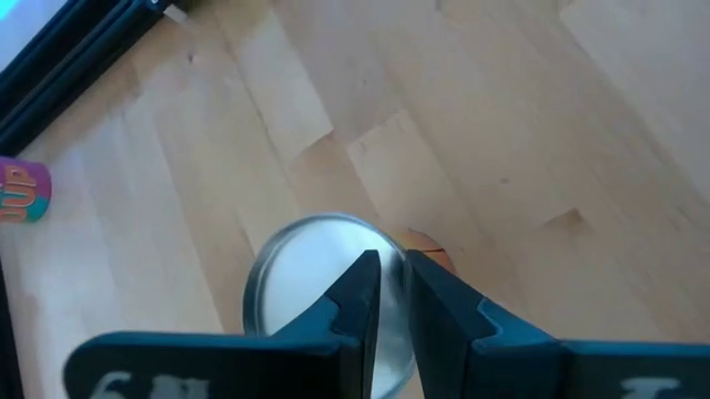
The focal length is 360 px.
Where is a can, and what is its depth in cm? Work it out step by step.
Position in the image: (26, 183)
Opposite edges: (25, 161), (25, 222)
Span in the image = 222 - 161 = 61 px
Actual span ≈ 5.9 cm
Distance = focal length · actual span / span in the image = 360 · 5.9 / 61 = 34.8 cm
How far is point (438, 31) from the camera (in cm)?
22.1
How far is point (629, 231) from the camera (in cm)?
17.3
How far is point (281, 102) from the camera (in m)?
0.260
